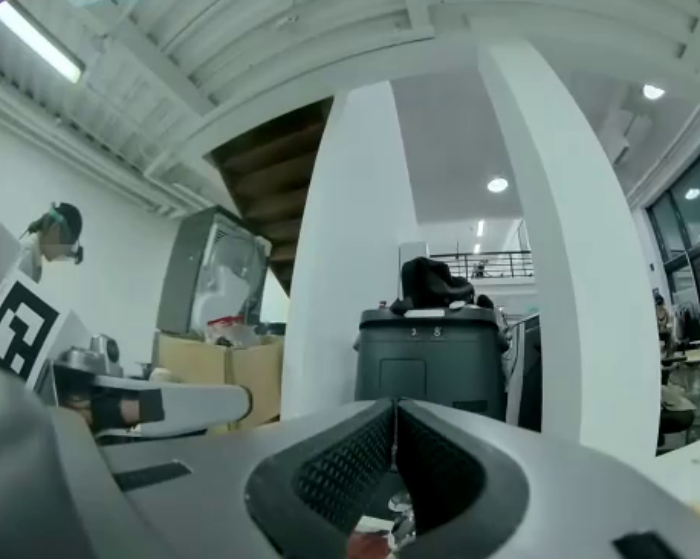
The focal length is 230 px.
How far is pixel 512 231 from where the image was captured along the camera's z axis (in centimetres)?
522.6

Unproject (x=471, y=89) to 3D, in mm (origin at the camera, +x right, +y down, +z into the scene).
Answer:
(1866, -3228, 2854)

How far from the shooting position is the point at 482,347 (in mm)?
655

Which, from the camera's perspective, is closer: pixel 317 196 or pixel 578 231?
pixel 578 231

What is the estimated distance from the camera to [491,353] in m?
0.652

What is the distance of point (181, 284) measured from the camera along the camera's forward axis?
135.5 cm

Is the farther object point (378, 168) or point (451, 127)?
point (451, 127)

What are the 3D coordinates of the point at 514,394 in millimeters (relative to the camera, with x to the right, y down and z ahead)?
(791, 583, 884)

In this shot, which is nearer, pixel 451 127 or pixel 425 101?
pixel 425 101

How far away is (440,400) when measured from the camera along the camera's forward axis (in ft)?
2.093

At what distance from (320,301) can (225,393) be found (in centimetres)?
75.3

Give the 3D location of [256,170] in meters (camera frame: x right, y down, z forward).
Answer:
(-0.890, -0.995, 2.015)

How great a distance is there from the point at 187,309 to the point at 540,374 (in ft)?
5.981

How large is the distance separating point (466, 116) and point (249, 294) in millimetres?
4481

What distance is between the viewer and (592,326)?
0.941 feet

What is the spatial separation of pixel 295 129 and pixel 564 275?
193.3 centimetres

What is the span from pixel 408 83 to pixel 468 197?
10.504 feet

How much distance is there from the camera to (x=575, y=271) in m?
0.328

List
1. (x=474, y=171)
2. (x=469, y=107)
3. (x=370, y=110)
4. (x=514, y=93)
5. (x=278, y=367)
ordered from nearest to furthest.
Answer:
(x=514, y=93) → (x=278, y=367) → (x=370, y=110) → (x=469, y=107) → (x=474, y=171)

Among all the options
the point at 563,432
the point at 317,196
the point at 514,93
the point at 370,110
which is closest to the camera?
the point at 563,432

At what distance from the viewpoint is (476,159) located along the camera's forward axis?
4134 millimetres

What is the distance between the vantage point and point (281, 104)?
133.6cm

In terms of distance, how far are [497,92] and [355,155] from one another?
814 millimetres
